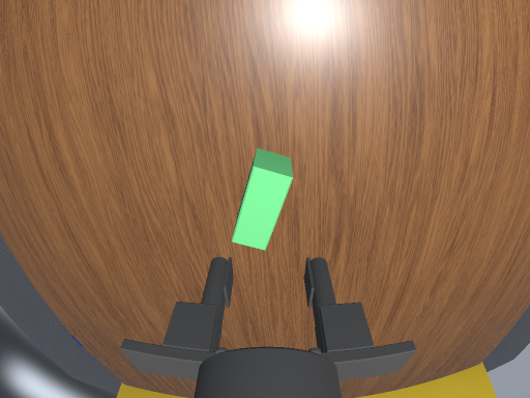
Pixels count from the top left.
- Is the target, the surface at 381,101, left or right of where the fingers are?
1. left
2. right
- 2
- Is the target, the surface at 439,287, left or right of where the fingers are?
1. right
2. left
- 1
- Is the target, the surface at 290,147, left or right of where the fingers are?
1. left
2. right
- 2
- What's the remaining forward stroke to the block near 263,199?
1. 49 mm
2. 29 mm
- 1
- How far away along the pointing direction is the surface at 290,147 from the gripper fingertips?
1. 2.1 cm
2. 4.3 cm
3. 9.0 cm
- 3
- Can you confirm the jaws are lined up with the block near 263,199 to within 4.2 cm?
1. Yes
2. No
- 1
